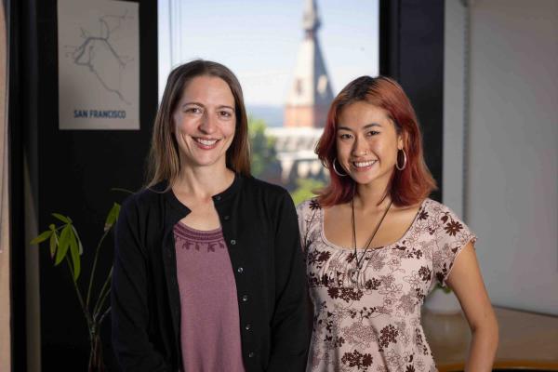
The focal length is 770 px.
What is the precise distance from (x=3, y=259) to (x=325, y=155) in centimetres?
131

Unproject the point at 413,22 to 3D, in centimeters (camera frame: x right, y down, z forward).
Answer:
(70, -85, 399)

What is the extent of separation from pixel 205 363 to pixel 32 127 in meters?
1.45

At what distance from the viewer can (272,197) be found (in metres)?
1.91

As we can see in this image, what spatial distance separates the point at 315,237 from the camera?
2025 millimetres

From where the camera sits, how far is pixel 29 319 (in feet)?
9.66

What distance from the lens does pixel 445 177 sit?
4.12 metres

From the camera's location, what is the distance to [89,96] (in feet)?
9.70

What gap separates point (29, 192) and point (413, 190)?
1546 mm

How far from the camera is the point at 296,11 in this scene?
12.0 feet

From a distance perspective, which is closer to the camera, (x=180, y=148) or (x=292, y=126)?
(x=180, y=148)

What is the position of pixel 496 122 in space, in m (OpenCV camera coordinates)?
(1.12, -0.33, 3.94)

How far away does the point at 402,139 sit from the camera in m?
2.01

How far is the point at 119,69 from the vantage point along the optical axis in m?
3.02

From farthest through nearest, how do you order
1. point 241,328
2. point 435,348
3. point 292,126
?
point 292,126, point 435,348, point 241,328

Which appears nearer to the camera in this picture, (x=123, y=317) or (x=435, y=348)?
(x=123, y=317)

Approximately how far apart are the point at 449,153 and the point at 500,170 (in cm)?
30

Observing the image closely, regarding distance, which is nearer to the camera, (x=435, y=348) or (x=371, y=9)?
(x=435, y=348)

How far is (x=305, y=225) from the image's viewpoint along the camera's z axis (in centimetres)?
206

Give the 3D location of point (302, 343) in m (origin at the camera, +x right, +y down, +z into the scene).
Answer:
(0.06, 0.39, 1.87)

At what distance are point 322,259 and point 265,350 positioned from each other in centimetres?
29

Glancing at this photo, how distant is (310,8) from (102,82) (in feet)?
3.97

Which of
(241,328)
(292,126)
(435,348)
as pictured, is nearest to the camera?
(241,328)
